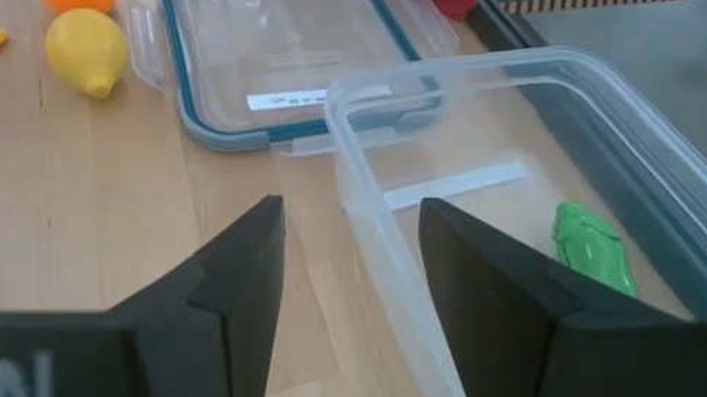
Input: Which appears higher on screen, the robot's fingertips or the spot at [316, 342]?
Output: The robot's fingertips.
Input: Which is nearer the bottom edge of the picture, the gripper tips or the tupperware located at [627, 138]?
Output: The gripper tips.
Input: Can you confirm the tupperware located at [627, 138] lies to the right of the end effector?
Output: Yes
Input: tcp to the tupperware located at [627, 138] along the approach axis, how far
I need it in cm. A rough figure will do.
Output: Approximately 14 centimetres.
